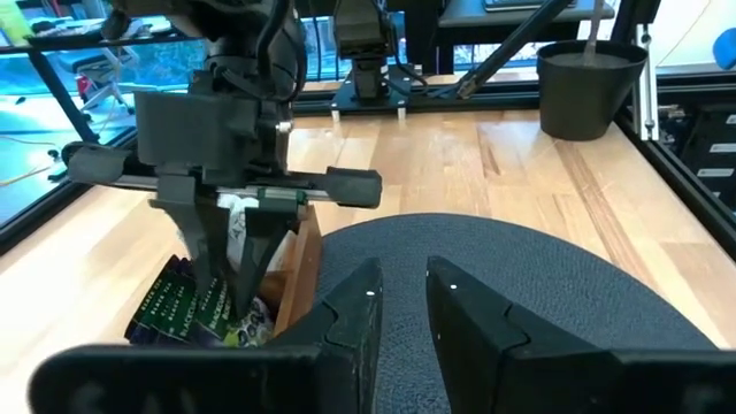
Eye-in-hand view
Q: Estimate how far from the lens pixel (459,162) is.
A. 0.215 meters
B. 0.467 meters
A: B
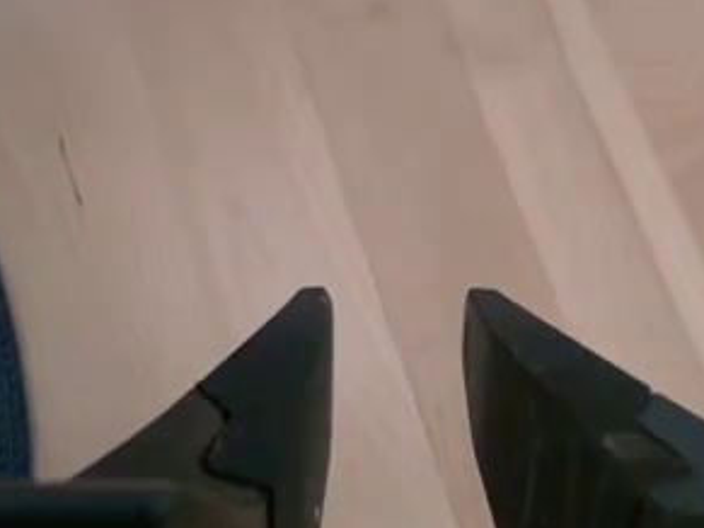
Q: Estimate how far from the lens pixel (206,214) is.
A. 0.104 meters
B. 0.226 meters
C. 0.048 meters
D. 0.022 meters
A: B
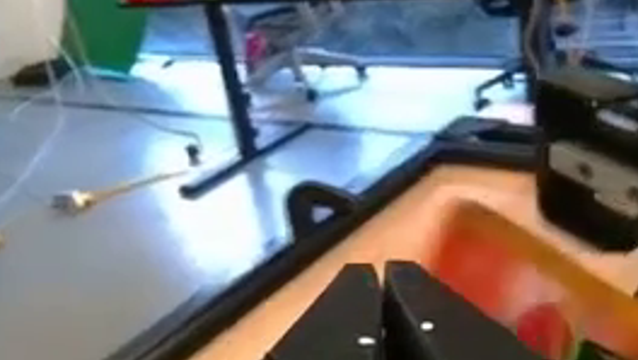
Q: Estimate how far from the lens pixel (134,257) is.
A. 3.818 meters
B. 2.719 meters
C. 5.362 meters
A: B
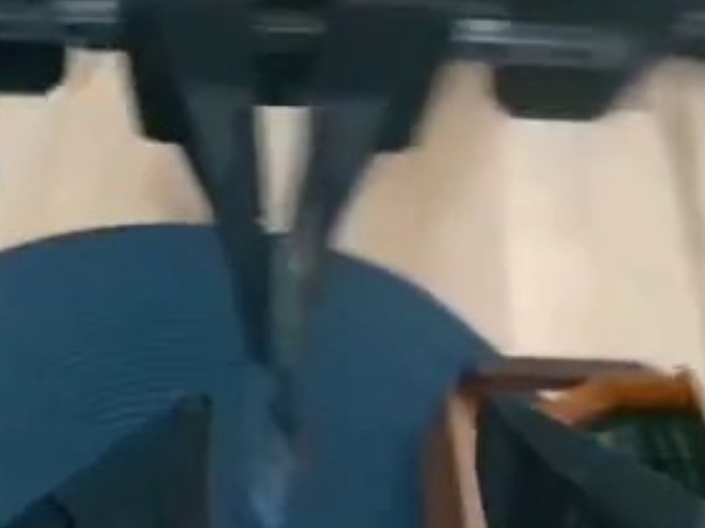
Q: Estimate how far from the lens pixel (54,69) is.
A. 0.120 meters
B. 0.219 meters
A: B
